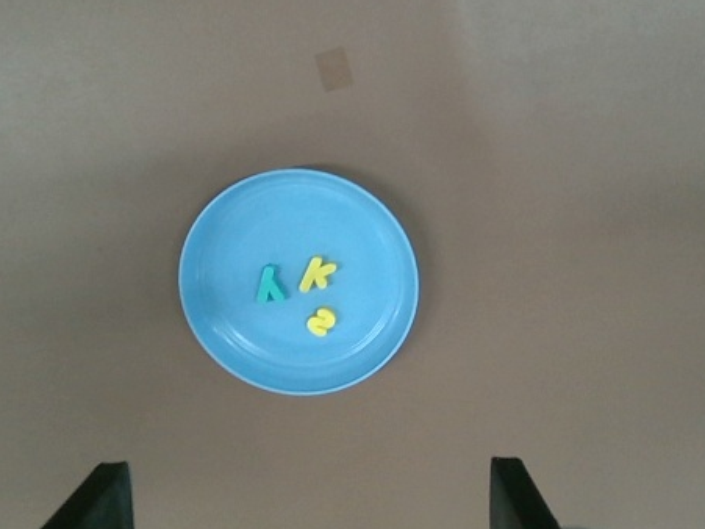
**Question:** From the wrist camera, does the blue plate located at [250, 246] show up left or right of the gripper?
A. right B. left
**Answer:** B.

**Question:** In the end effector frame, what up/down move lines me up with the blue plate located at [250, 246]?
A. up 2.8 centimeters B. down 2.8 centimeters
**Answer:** A.

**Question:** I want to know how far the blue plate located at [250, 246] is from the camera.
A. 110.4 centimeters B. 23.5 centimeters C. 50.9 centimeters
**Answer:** C.

